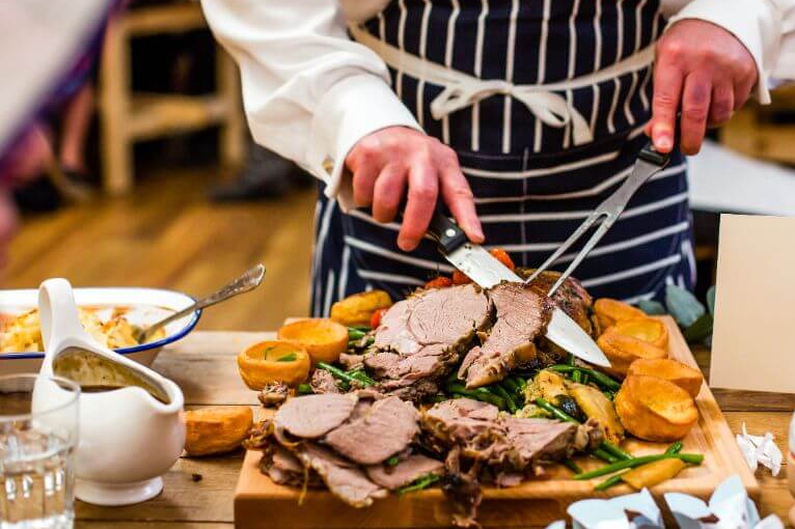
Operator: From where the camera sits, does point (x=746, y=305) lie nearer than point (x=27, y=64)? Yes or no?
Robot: No.
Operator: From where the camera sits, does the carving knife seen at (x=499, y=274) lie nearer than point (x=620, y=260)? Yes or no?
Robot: Yes.
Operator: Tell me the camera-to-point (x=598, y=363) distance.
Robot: Close to 1.4 m.
